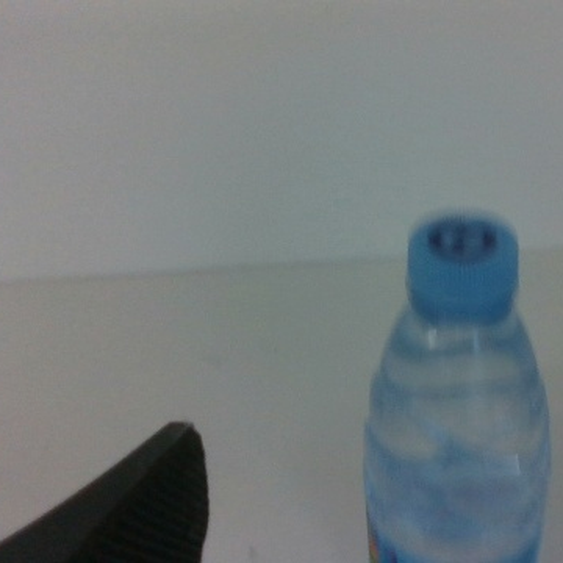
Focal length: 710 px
> Could you estimate how far the blue cap @ column 463, row 244 is from the camera in inches?
8 inches
> The bottle @ column 443, row 516 is how far from the camera in inches?
9 inches
> Compared to 2 inches, is the blue cap @ column 463, row 244 wider?
No
